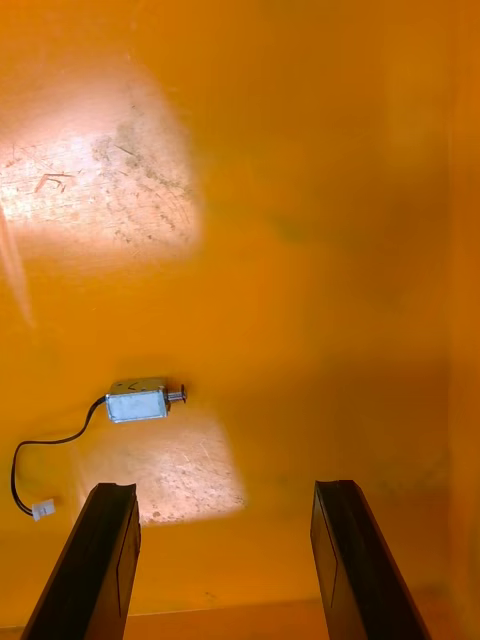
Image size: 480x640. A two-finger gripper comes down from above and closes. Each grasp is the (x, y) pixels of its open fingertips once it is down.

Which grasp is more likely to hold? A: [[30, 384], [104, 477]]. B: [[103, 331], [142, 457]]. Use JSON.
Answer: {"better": "B", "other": "misses"}

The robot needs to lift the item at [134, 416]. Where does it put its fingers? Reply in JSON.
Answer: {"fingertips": [[139, 352], [157, 434]]}

